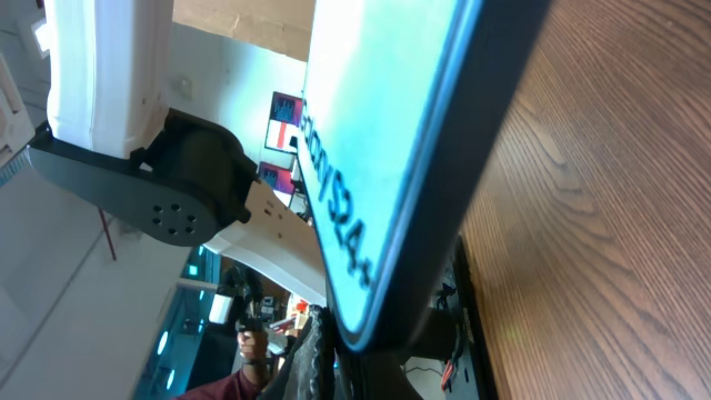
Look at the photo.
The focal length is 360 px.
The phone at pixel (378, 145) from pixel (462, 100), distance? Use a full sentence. The distance from the phone at pixel (378, 145) to pixel (462, 100) is 1.6 centimetres.
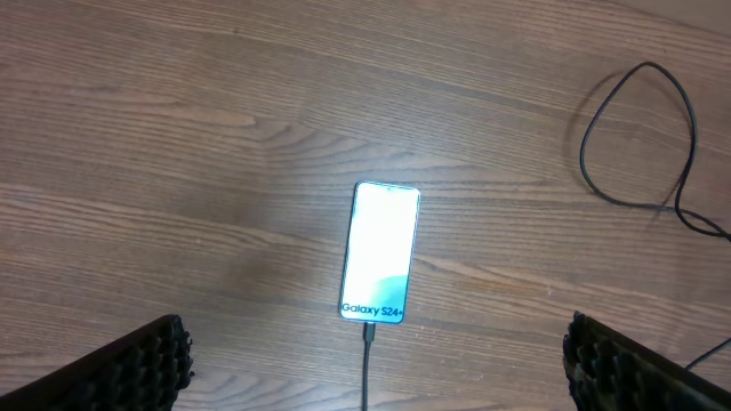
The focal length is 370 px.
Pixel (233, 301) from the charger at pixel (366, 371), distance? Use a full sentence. The distance from pixel (233, 301) to the charger at pixel (366, 371) is 17.0 centimetres.
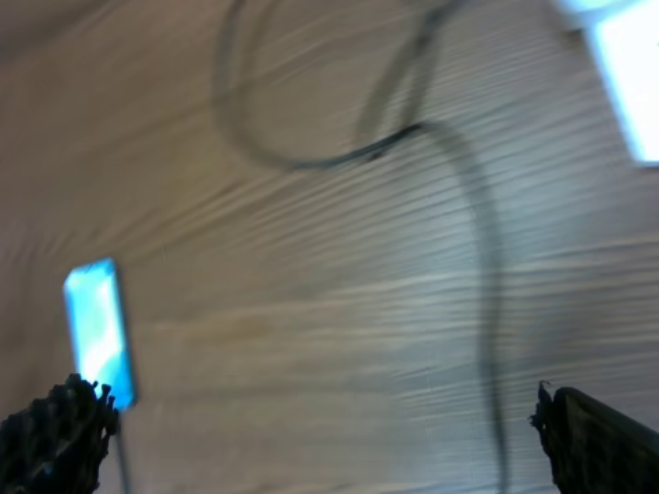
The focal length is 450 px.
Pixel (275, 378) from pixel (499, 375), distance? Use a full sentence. The distance from pixel (275, 378) to pixel (499, 375) is 19.5 centimetres.
